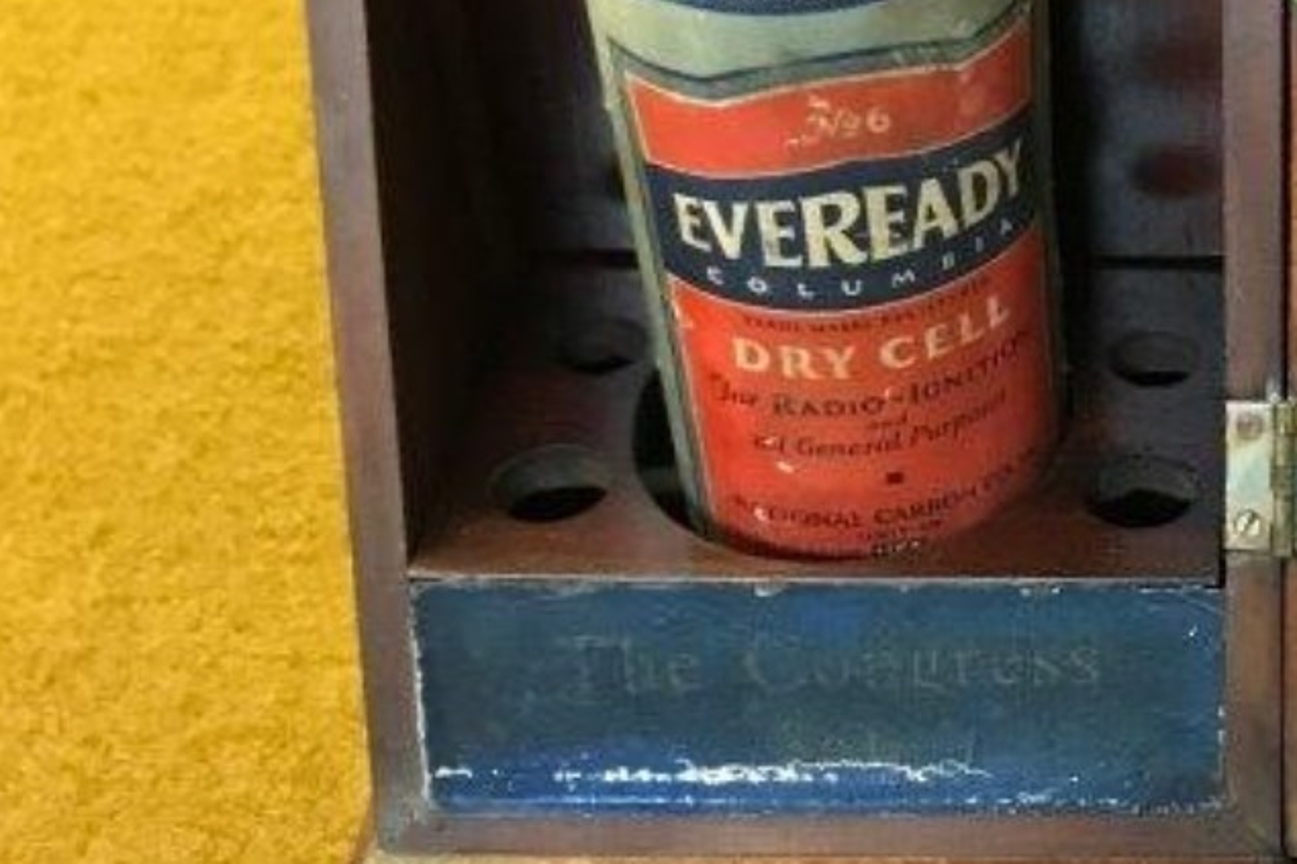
How long is the blue metal plate, as best you can tell (millimetres)? Reply in plain English.
=> The estimate for the length of the blue metal plate is 120 mm.
